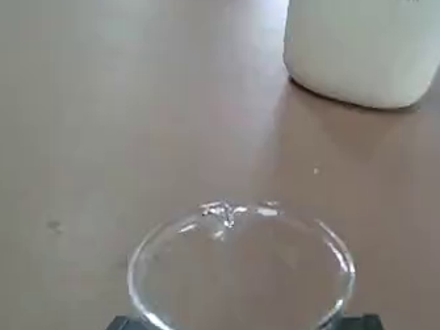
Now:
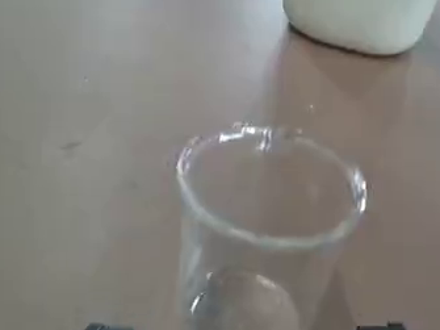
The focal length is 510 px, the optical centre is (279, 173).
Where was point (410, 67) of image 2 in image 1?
[415, 118]
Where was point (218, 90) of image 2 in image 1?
[216, 152]
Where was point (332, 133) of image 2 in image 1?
[339, 198]
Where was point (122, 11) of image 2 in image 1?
[117, 68]
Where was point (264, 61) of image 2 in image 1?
[265, 118]
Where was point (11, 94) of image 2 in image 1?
out of view
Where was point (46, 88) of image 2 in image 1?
[32, 157]
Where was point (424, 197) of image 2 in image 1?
out of view
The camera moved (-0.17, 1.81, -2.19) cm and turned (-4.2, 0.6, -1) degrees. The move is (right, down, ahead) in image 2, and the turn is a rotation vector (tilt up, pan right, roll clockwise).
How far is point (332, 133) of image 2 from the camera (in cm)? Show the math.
In image 1: (339, 198)
Lens distortion: small
Corrected for the turn = (339, 198) rotated by (4.2, -0.6, 1) degrees = (333, 162)
Shift in y = 162 - 133 = 29 px
Pixels from centre = 162 - 173 = -11 px
Depth = (focal length * move down - pixels from centre * move ahead) / shift = (510 * 1.81 - (-11) * (-2.19)) / 29 = (923.1 - 24.09) / 29 = 899.01 / 29 = 31.0 cm
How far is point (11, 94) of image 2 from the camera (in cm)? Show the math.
In image 1: out of view, so can't triangulate
Depth: about 28.9 cm
